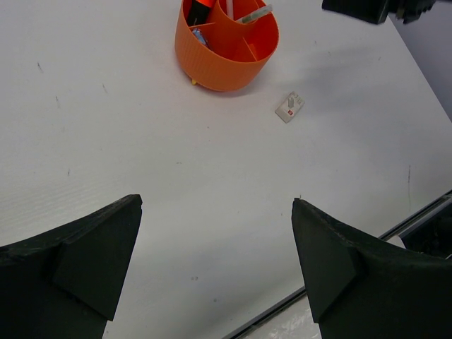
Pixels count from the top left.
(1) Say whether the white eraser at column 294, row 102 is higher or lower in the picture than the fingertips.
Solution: Higher
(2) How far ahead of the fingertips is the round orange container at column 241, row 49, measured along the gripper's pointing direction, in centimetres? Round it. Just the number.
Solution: 31
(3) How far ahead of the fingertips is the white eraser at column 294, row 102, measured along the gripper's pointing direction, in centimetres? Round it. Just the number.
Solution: 32
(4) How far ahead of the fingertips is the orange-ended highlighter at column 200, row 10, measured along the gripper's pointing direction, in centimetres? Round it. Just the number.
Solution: 34
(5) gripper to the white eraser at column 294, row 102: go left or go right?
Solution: right
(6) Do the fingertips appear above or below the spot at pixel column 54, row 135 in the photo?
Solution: Below
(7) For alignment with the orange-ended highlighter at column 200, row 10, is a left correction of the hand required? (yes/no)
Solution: Yes
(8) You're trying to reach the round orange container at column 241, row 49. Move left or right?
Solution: right
